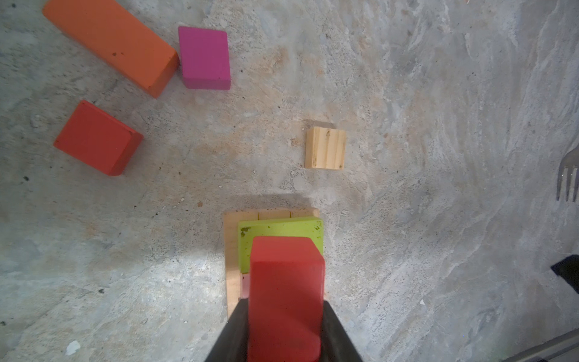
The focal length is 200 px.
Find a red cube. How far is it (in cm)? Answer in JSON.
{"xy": [95, 138], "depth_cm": 11.8}
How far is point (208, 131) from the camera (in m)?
0.149
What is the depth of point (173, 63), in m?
0.132
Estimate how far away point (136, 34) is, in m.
0.121
